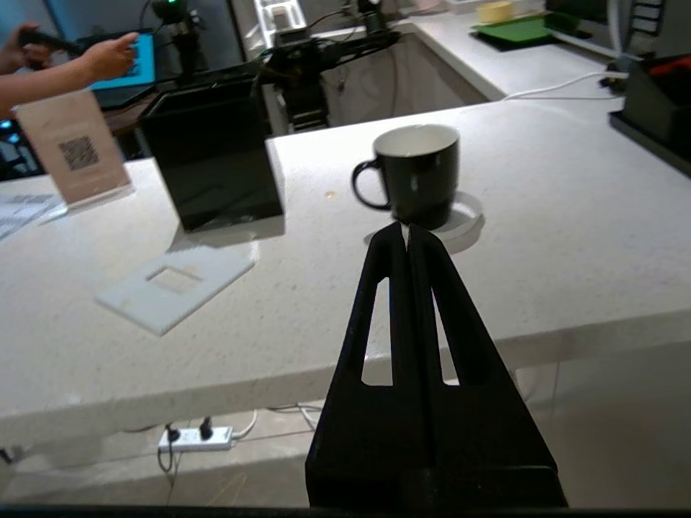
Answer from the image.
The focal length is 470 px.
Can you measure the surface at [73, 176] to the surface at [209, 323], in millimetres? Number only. 444
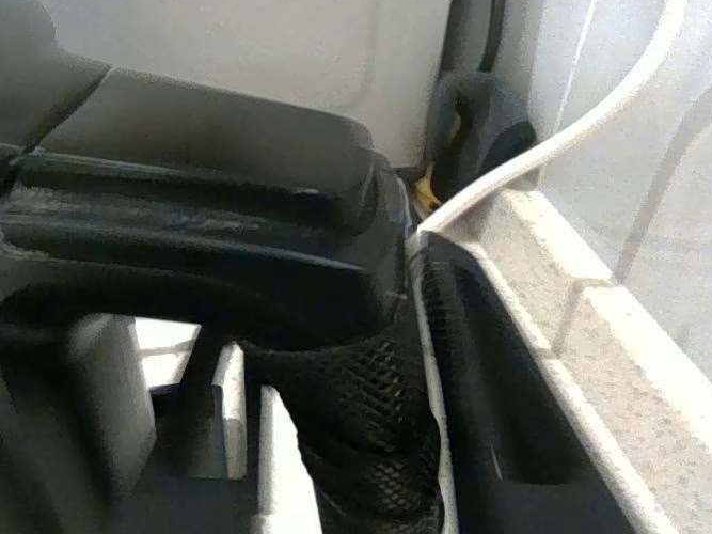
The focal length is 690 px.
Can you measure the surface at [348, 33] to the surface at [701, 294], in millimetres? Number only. 214
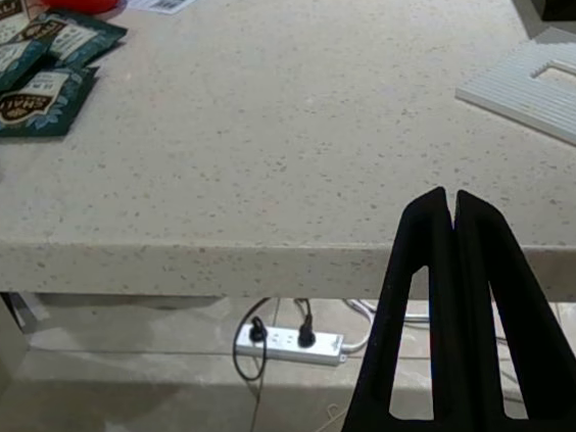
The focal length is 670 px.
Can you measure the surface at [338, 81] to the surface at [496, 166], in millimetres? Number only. 144
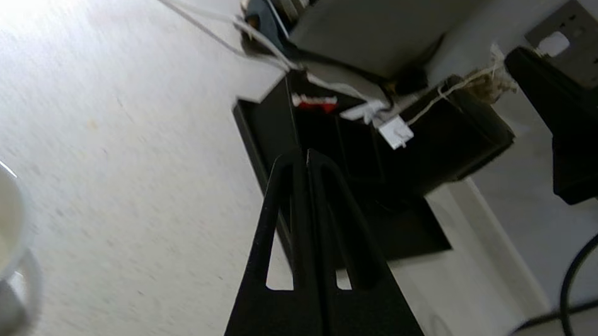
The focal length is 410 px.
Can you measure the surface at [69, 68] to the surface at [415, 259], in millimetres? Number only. 507
